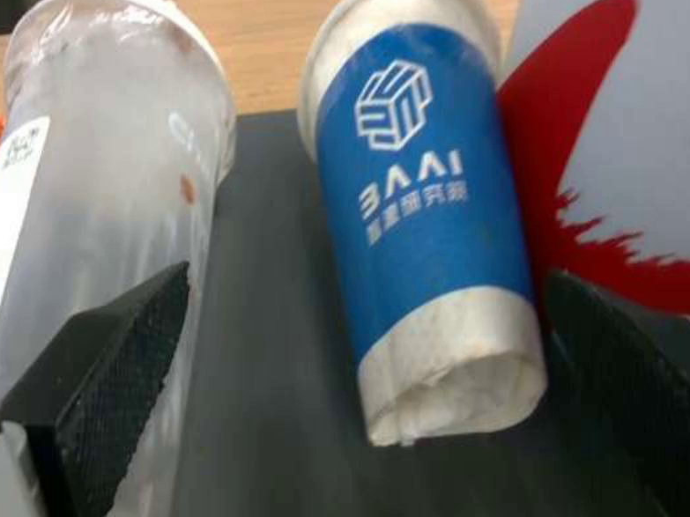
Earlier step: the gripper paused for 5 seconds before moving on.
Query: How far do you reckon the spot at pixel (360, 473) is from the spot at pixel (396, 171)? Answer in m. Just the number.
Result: 0.076
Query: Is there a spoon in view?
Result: No, there is no spoon in view.
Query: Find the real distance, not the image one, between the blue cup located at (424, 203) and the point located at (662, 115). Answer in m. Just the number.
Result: 0.061
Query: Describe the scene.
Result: A blue and white paper cup with a BAAI logo is near a translucent plastic cup on a dark surface, with some wood visible behind. A pale item with a red graphic is on the right. Black gripper fingers show at both sides.
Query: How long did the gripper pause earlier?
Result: The gripper paused for 5 seconds.
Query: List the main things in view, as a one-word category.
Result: Cups
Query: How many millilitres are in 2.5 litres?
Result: 2,500 millilitres
